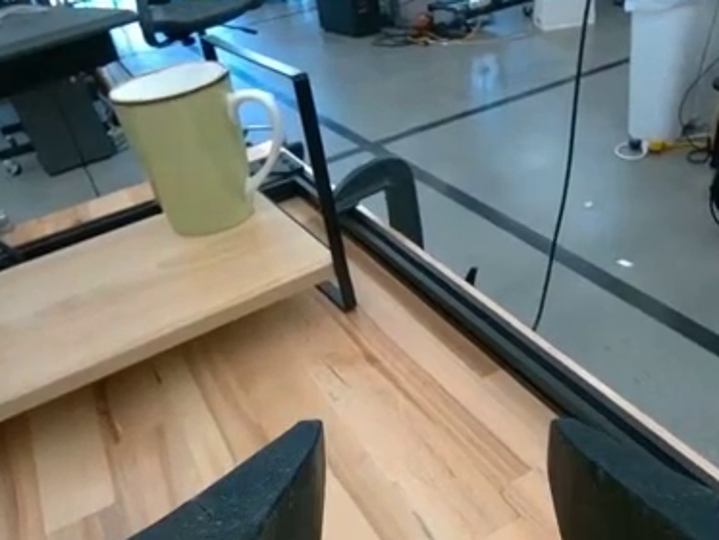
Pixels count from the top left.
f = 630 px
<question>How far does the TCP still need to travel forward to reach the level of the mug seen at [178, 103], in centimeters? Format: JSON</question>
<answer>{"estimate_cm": 38.6}</answer>
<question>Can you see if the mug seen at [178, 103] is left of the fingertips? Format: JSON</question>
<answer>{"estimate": true}</answer>
